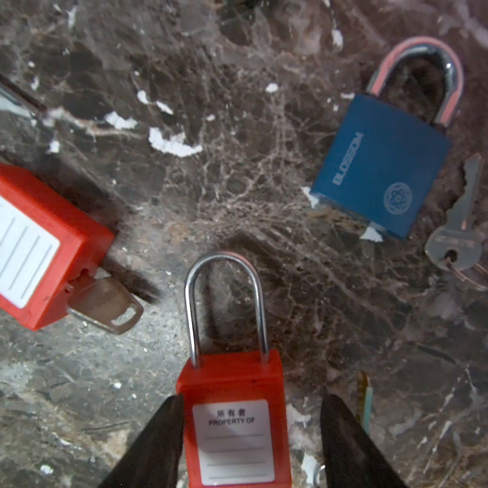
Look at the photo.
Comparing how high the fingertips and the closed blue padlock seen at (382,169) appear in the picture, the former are lower.
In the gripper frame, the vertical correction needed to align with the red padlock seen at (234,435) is 1.3cm down.
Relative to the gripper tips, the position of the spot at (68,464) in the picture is lower.
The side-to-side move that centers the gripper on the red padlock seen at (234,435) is 0.5cm left.
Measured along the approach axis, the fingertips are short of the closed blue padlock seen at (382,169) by 3.3cm.
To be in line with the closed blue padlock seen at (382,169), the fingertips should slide 4.6cm right.
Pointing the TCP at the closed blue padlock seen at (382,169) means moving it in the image up.
